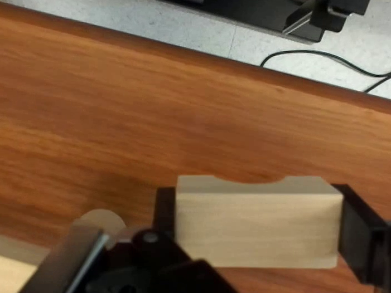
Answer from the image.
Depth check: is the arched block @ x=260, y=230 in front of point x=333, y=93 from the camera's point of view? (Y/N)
Y
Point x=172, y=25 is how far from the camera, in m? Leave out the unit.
0.961
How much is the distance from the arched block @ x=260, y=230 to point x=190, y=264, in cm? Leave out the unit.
6.2
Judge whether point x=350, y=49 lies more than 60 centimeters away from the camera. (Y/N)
Y
